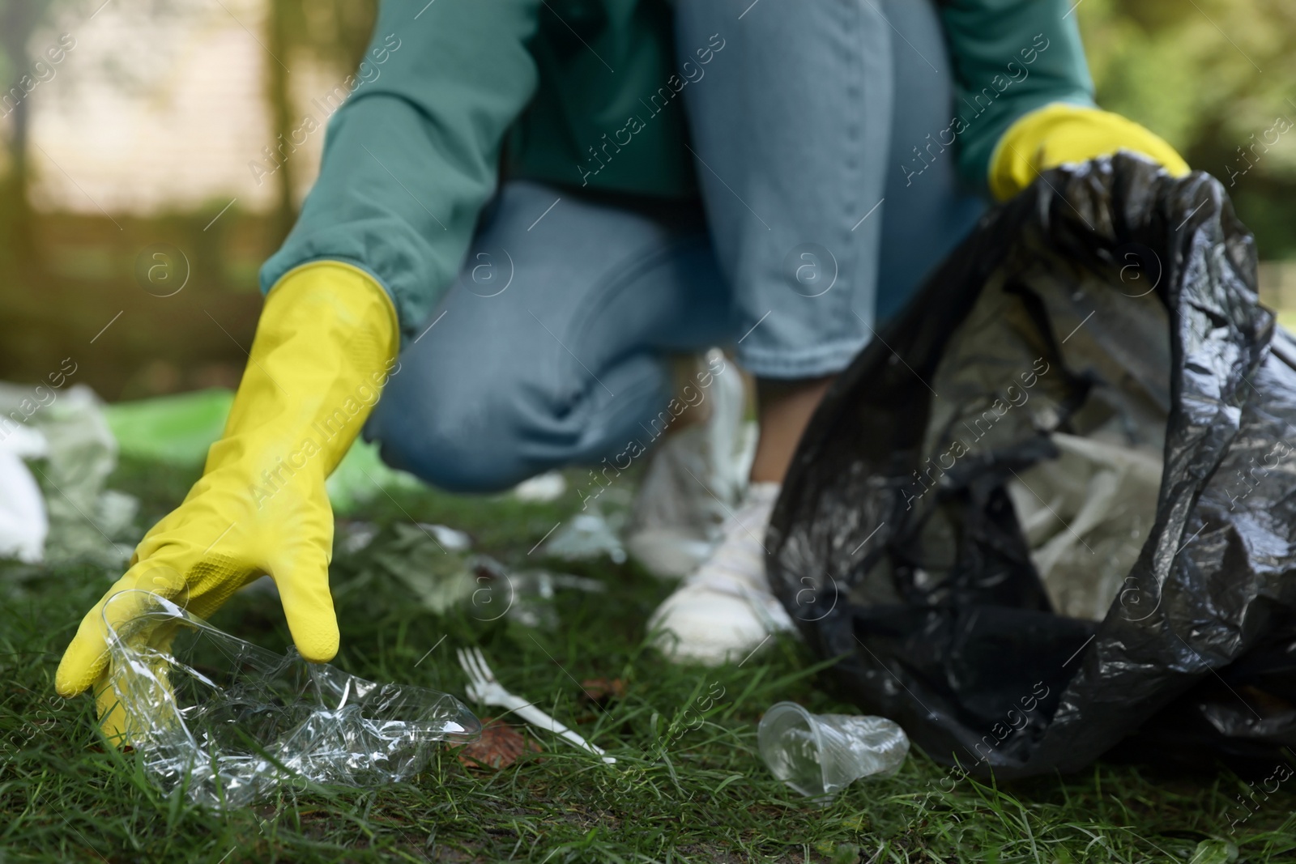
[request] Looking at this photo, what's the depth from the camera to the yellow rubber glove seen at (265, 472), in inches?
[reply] Approximately 27.2 in.
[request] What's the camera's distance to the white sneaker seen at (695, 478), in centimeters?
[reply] 120.1 cm or so.
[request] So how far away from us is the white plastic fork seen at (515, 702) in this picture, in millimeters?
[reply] 763 mm or so.
